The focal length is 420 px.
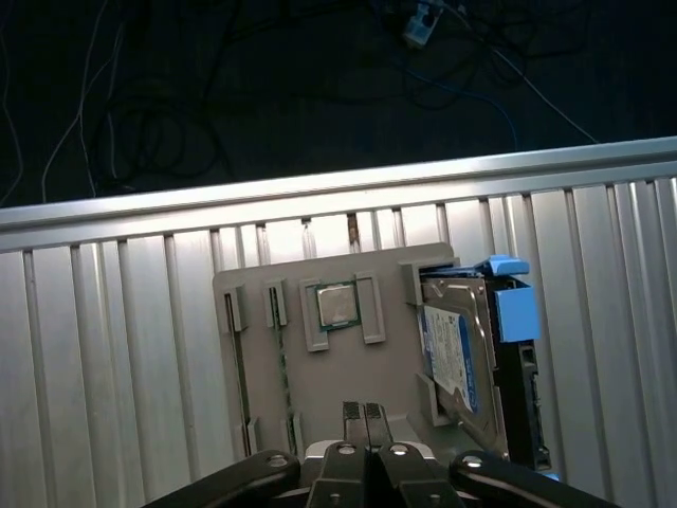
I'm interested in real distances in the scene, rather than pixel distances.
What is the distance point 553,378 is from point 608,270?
0.110 m

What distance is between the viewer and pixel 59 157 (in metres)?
1.158

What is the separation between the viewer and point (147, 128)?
1161 millimetres

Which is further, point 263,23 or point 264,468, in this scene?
point 263,23

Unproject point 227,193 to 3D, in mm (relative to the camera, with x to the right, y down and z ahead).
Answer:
(-96, -58, 362)

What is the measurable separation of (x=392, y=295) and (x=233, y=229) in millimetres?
149

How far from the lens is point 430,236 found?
14.54 inches

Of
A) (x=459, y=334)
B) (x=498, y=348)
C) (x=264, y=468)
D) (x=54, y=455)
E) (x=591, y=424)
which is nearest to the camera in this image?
(x=264, y=468)

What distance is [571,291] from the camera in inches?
14.69

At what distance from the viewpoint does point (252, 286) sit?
353mm

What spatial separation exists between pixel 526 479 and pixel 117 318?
34.5cm

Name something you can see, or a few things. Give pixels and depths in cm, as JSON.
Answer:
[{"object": "grey tray", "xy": [329, 373], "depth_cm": 35.3}, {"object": "ribbed table", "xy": [117, 350], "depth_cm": 35.2}, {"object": "chip", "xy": [336, 305], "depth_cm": 34.7}, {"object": "disk", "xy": [457, 350], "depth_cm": 26.2}]

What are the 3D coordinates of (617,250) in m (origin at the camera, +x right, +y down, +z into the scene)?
(0.253, -0.009, 0.377)

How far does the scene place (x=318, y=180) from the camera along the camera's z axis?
0.366 meters

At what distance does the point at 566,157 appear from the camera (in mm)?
375

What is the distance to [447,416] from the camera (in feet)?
1.018

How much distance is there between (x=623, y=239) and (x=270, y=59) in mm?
1065
